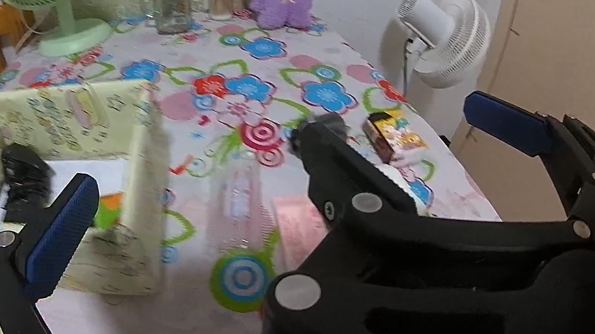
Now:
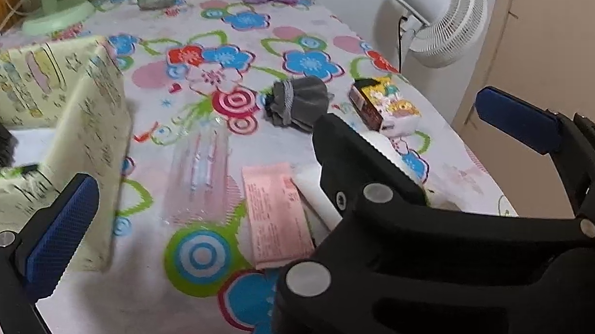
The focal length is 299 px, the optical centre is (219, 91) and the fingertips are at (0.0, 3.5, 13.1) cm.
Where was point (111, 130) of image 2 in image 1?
[160, 170]
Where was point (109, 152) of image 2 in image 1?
[159, 190]
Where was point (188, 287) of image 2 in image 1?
[233, 305]
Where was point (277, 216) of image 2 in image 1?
[307, 242]
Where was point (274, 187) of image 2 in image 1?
[303, 216]
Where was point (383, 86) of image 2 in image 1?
[394, 120]
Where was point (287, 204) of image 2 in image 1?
[314, 231]
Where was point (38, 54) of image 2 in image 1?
[79, 93]
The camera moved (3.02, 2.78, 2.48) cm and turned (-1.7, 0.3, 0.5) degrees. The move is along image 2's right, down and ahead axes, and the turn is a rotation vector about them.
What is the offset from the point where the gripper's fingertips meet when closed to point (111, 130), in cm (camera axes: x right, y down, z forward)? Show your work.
Same point in image 1: (160, 170)
Lens distortion: too large to triangulate
Depth by eye ~ 20.7 cm
Right of the camera ~ -7.9 cm
Down from the camera ~ 2.9 cm
From the fingertips = (right, down, depth) - fingertips = (-7.9, 2.9, 20.7) - (0.0, 3.5, 13.1) = (-7.9, -0.6, 7.6) cm
Is that point where the fingertips would close? no
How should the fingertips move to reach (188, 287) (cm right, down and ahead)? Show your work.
Same point in image 1: (233, 305)
Lens distortion: too large to triangulate
Depth by eye ~ 15.6 cm
Right of the camera ~ -1.9 cm
Down from the camera ~ 12.3 cm
From the fingertips = (right, down, depth) - fingertips = (-1.9, 12.3, 15.6) - (0.0, 3.5, 13.1) = (-1.9, 8.8, 2.5) cm
Is that point where the fingertips would close? no
